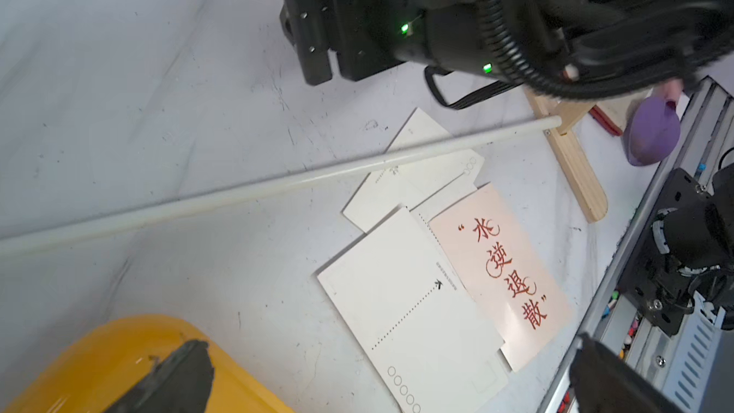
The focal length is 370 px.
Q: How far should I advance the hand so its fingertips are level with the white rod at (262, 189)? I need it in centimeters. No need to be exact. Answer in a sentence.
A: The forward distance from the fingertips along the gripper's pointing direction to the white rod at (262, 189) is 22 centimeters.
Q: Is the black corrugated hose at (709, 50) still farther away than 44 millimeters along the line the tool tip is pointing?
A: Yep.
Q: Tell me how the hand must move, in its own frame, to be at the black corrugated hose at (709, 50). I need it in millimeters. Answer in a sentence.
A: In the end effector's own frame, reaching the black corrugated hose at (709, 50) takes a move of 119 millimeters right, 57 millimeters up and 79 millimeters forward.
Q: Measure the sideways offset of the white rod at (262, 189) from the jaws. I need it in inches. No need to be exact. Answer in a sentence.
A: To line the gripper up with the white rod at (262, 189), it needs to move 5 inches left.
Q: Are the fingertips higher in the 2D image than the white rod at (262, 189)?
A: Nope.
